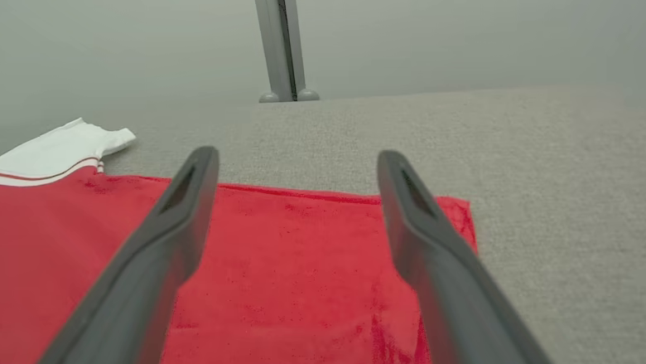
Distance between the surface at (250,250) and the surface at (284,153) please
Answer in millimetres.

My estimate is 109 millimeters.

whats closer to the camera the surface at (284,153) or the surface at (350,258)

The surface at (350,258).

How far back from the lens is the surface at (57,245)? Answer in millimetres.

I'd estimate 256 millimeters.

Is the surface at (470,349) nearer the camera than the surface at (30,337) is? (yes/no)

yes

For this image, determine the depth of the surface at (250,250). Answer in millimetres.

240 millimeters or so.

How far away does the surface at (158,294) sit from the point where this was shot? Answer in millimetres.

The depth is 70 millimeters.

